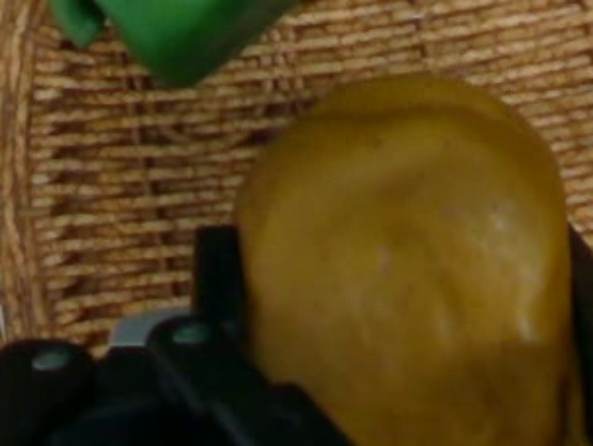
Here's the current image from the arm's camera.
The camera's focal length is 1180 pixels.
Depth-wise, the spot at pixel (32, 441) or the potato at pixel (415, 272): which comes first?
Answer:
The spot at pixel (32, 441).
how far between the potato at pixel (415, 272) and the spot at pixel (32, 441)
In centimeters, please. Round it.
Answer:
~6cm.
How far does the camera sit from the spot at pixel (140, 77), in centimeters? Round it.
Answer:
~24cm.
How long would a straight line from the spot at pixel (334, 166) to the spot at pixel (574, 148) be, in centimeters? Round it.
Answer:
~7cm.
